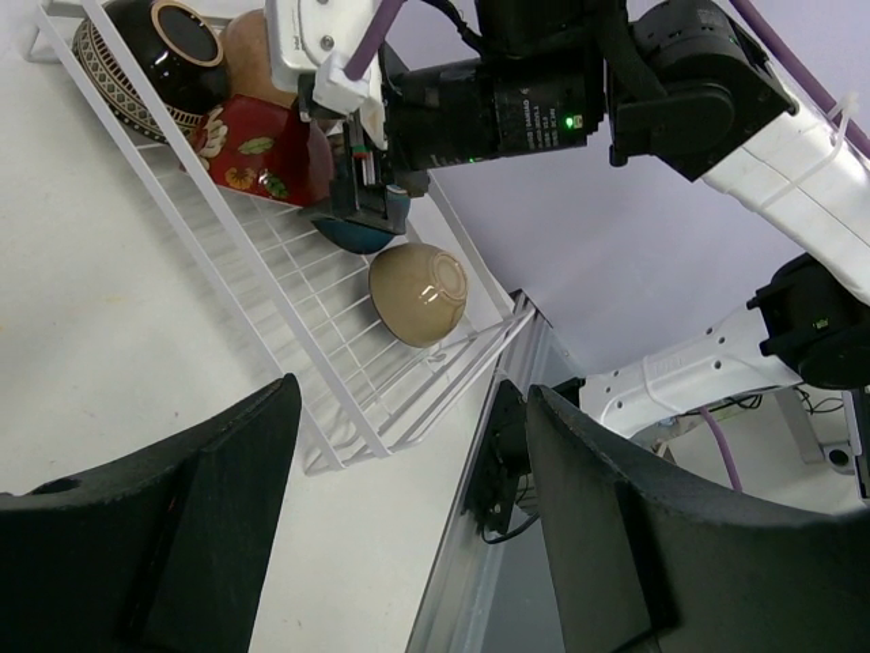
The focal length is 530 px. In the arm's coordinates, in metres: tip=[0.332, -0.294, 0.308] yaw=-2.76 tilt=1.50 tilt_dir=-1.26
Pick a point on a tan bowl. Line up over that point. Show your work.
Tan bowl: at (419, 291)
Spot straight below the gripper: (87, 541)
Offset right in the image ~ 0.182 m
Offset up in the image ~ 0.245 m
Image right, in the arm's axes = (cos(yaw), sin(yaw)) = (cos(-2.76), sin(-2.76)) = (-0.928, -0.372)
Image up, in the arm's axes = (-sin(yaw), cos(yaw)) = (0.372, -0.928)
Move = offset right * image right + offset up * image up = 0.182 * (-0.928, -0.372) + 0.245 * (0.372, -0.928) = (-0.078, -0.295) m
New position = tip + move = (0.332, -0.294) + (-0.078, -0.295) = (0.254, -0.589) m
Length of the move = sqrt((-0.078)**2 + (-0.295)**2) = 0.305 m
Lined up before moving (within 0.02 m)? 0.305 >= 0.02, so no
